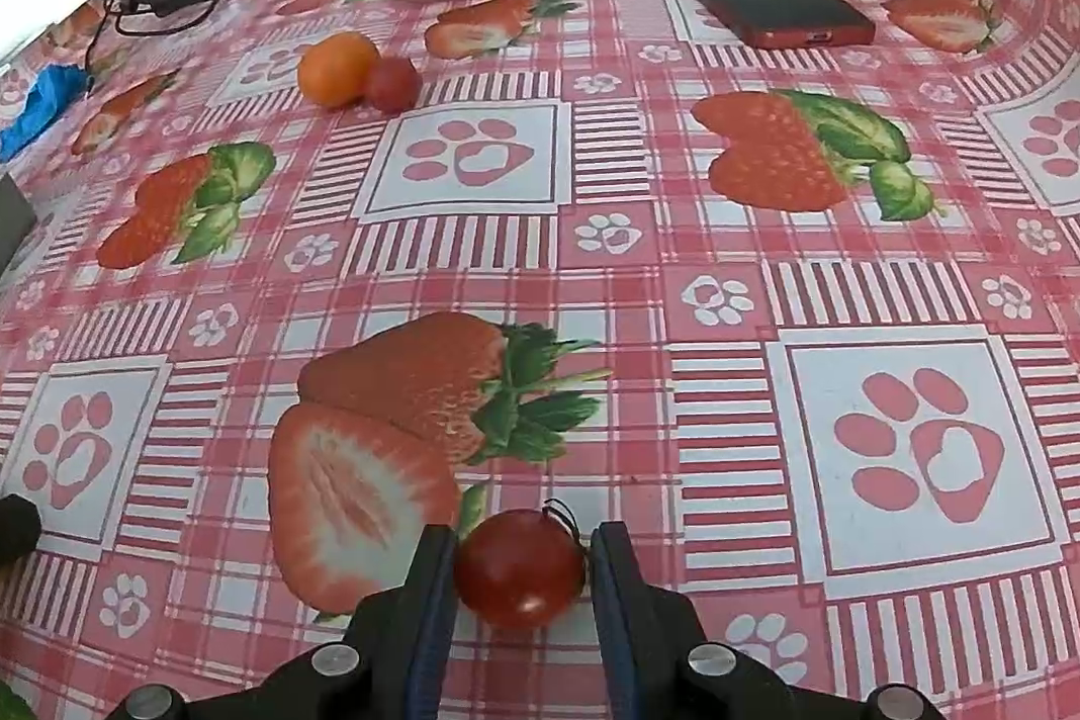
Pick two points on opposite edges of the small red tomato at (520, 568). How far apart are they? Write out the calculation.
Physical size: about 2.4 cm
Endpoints: (507, 510), (535, 629)
Size in pixels = sqrt((535 - 507)^2 + (629 - 510)^2) = 122 px
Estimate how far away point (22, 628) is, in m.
0.130
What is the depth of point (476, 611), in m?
0.113
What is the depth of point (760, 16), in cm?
24.6
